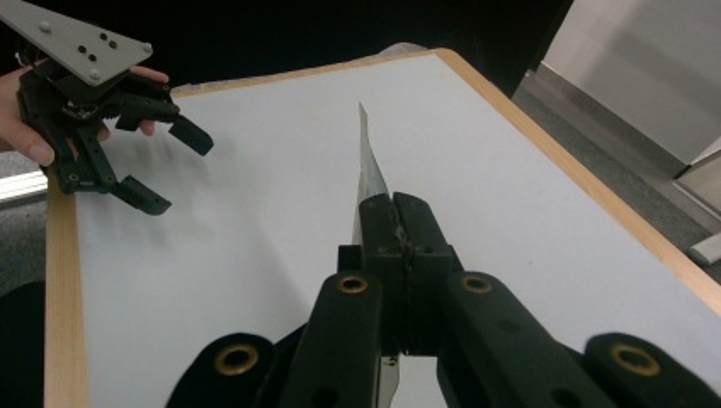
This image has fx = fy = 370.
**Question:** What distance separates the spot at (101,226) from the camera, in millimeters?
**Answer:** 330 millimeters

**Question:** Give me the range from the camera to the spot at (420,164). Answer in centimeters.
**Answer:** 42.6 centimeters

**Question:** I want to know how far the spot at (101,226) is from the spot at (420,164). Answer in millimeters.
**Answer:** 324 millimeters

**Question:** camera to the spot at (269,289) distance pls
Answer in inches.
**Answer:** 12.3 inches

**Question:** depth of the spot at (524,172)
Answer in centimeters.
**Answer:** 43.6 centimeters

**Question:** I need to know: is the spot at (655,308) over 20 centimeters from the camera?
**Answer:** Yes

